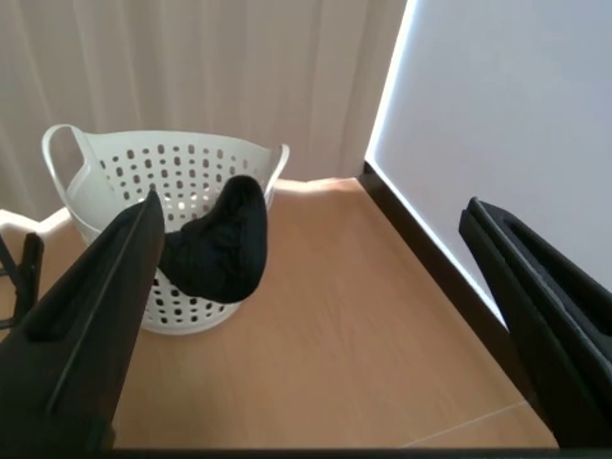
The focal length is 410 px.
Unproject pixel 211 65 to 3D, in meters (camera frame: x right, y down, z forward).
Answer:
(-0.226, -0.392, 0.987)

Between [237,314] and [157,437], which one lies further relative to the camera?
[237,314]

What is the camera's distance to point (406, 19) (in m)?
1.069

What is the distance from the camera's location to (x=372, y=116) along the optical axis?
4.156 feet

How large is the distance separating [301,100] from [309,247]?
410 mm

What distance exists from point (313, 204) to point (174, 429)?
788mm

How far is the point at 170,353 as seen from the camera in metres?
0.870

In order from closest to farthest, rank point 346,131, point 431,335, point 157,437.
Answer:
point 157,437
point 431,335
point 346,131

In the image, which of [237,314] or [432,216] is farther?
[432,216]

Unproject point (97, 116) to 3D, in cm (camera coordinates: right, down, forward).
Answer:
(-48.8, -26.5, 95.4)

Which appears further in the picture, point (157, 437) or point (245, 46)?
point (245, 46)

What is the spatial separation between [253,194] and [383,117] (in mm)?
698

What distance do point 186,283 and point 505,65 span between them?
2.402 ft

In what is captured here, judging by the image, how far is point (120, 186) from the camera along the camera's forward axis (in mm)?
935

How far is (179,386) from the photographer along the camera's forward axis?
2.685ft

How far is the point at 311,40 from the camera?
103.3cm

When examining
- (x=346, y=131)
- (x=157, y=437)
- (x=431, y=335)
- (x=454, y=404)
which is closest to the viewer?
(x=157, y=437)

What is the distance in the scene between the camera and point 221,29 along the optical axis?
93.7 centimetres

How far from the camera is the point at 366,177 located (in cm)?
142.1

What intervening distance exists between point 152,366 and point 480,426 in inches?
26.61

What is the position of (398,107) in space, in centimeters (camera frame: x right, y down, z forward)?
(26.2, -34.3, 118.9)

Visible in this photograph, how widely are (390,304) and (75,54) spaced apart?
0.917 m

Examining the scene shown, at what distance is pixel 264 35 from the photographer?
981 mm
